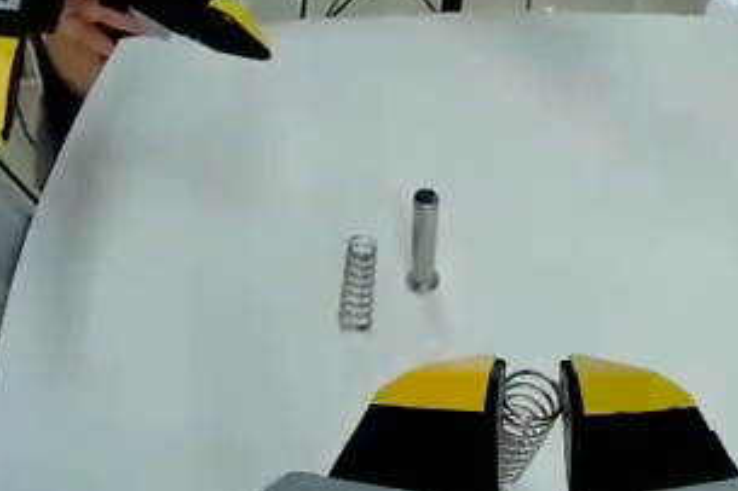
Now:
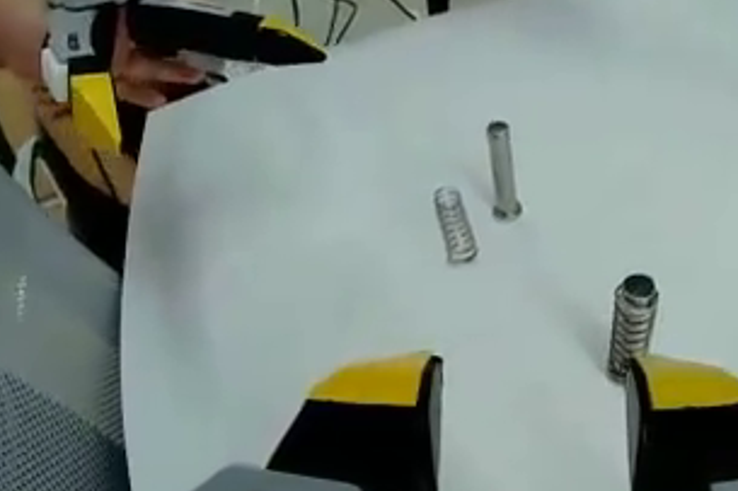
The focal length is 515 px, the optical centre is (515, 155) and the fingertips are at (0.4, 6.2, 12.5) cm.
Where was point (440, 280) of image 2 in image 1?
[329, 344]
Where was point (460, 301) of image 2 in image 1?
[347, 371]
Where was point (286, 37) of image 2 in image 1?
[232, 24]
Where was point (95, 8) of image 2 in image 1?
out of view
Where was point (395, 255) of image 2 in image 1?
[288, 301]
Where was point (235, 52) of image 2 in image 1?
[180, 26]
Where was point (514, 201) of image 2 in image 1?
[431, 273]
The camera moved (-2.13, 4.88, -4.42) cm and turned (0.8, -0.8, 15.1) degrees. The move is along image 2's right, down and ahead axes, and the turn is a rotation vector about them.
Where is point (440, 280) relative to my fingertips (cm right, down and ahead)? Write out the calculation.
Match in image 1: (329, 344)
Lens distortion: too large to triangulate
Depth ≈ 26.5 cm
Right of the camera ≈ -3.9 cm
Down from the camera ≈ 6.7 cm
From the fingertips = (right, down, depth) − fingertips = (-3.9, 6.7, 26.5) − (0.4, 6.2, 12.5) = (-4.3, 0.5, 14.0) cm
Would the fingertips close on that exact spot? no
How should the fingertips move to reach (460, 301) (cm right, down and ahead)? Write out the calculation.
Match in image 1: (347, 371)
Lens distortion: too large to triangulate
Depth ≈ 25.2 cm
Right of the camera ≈ -2.8 cm
Down from the camera ≈ 7.4 cm
From the fingertips = (right, down, depth) − fingertips = (-2.8, 7.4, 25.2) − (0.4, 6.2, 12.5) = (-3.2, 1.2, 12.7) cm
Would the fingertips close on that exact spot? no
